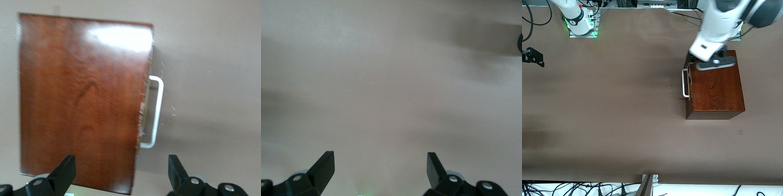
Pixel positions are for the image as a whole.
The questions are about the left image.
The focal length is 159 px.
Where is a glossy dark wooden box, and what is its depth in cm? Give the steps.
Location: (81, 106)
Endpoints: (79, 185), (93, 19)
Apparent span = √((93 - 79)² + (185 - 19)²) = 167 px
Actual span ≈ 34.0 cm
Depth = focal length · actual span / apparent span = 159 · 34.0 / 167 = 32.4 cm
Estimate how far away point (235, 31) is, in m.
0.446
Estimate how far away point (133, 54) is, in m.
0.286
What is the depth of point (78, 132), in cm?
32.3
